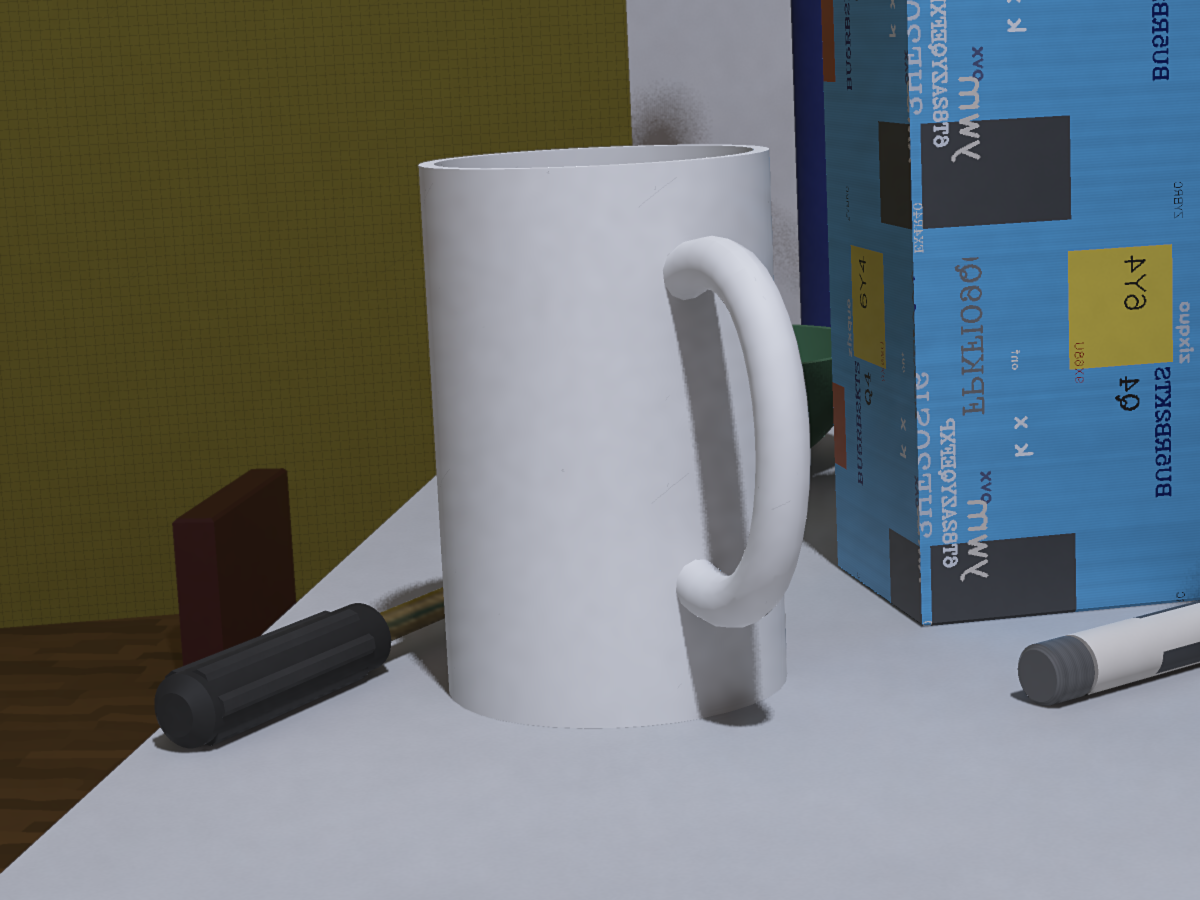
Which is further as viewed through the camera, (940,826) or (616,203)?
(616,203)

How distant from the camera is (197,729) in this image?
0.467m

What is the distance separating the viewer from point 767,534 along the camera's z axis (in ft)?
1.448

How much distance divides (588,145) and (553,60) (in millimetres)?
123

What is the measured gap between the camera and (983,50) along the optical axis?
0.522 metres

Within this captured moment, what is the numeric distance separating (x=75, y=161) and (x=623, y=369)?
2883 mm

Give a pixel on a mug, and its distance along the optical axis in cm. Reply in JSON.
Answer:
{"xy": [612, 432], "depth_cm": 46.5}

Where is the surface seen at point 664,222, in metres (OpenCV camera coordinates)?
(0.012, -0.043, 0.460)

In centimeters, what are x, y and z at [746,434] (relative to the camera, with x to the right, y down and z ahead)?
(2.8, -0.3, 47.8)

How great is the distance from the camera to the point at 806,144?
2.850ft

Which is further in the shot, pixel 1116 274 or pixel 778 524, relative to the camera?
pixel 1116 274

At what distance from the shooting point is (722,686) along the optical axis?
0.480 m

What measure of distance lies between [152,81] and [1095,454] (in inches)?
111.20

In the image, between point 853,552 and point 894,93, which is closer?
point 894,93

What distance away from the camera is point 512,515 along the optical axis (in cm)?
47.3

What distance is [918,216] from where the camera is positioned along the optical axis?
52.5 centimetres

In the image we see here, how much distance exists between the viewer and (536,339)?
46.4 centimetres

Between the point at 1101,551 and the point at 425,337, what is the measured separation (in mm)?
2826
